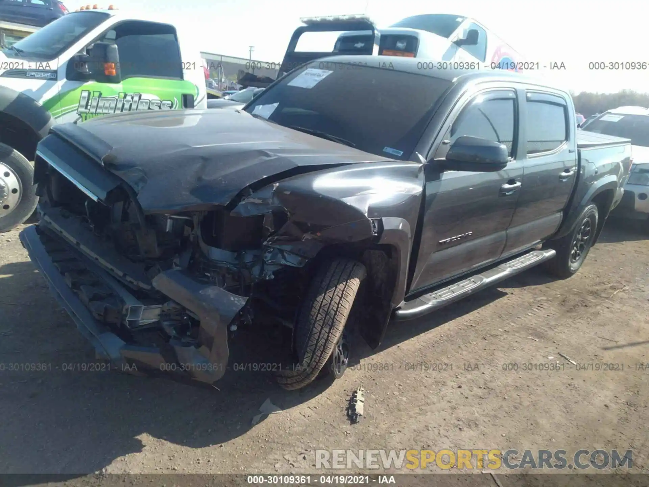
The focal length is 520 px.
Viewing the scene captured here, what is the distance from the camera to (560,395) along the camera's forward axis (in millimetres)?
3441

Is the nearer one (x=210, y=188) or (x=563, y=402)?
(x=210, y=188)

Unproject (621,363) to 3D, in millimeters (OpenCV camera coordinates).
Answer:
(2224, 901, 3932)

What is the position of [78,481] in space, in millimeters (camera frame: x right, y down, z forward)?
(-1076, 1041, 2295)

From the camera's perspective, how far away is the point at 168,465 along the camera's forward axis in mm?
2449

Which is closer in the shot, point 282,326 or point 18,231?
point 282,326

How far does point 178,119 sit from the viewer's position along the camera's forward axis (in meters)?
3.50

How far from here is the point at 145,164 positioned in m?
2.51

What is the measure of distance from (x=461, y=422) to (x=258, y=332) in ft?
4.22

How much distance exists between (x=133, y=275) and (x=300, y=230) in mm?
888

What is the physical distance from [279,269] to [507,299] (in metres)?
2.99

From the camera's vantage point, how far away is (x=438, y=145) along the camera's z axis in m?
3.24

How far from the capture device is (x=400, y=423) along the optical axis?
2.96m

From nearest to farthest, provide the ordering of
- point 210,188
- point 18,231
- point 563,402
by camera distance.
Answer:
point 210,188
point 563,402
point 18,231

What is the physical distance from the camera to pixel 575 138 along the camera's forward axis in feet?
15.6

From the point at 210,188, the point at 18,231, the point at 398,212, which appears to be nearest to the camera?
the point at 210,188

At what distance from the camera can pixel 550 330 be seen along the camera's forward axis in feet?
14.3

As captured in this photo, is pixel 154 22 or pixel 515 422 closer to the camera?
pixel 515 422

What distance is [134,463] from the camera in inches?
95.9

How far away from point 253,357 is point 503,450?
1561mm

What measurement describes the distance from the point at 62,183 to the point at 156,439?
1816 mm

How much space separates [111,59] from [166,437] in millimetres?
3775

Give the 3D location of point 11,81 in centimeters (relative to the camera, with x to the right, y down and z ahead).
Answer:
(-289, -149, 484)
